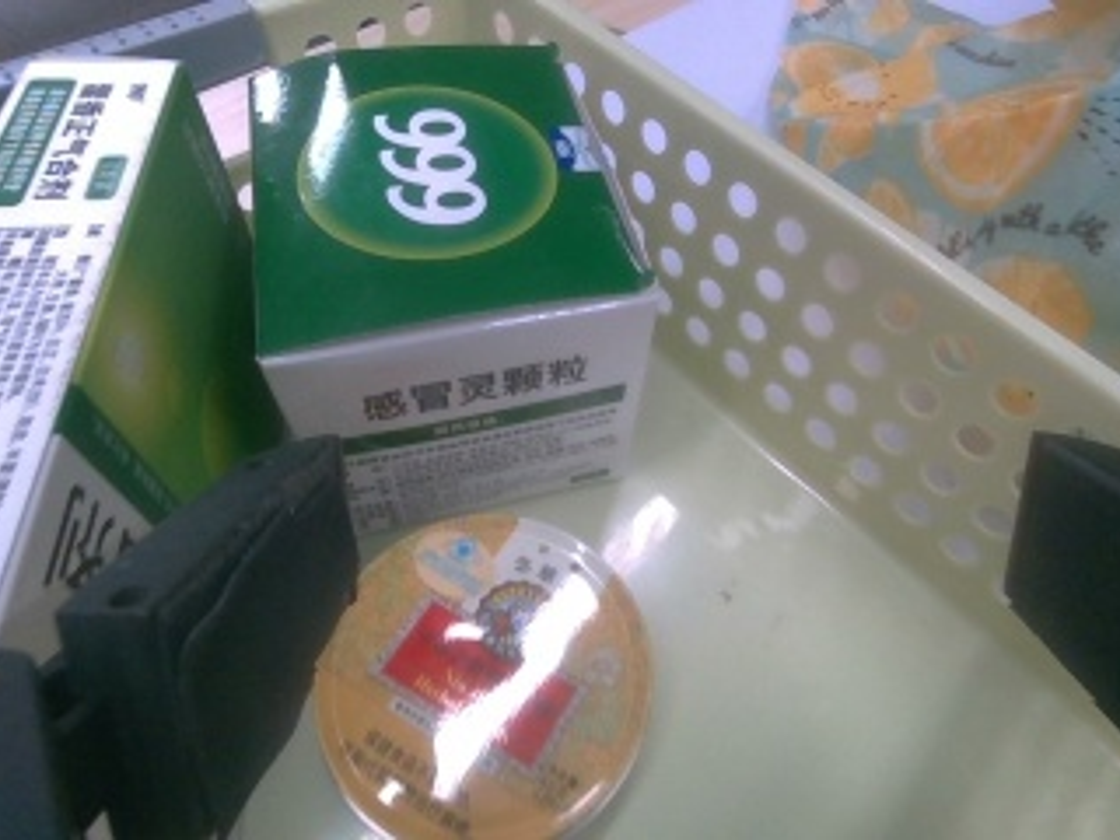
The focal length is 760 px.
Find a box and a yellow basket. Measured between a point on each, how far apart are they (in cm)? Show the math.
Box: at (460, 288), depth ≈ 14.4 cm
Yellow basket: at (869, 712), depth ≈ 18.3 cm
Offset in the image plane ≈ 13.2 cm
Depth offset = 18.3 − 14.4 = 3.9 cm
Total distance = √(offset in the image plane² + depth offset²) = √(13.2² + 3.9²) = 13.8 cm
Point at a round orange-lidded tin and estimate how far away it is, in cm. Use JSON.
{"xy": [484, 670], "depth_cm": 15.7}
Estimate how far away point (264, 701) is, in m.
0.069
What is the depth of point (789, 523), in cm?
20.8
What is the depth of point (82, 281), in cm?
11.4
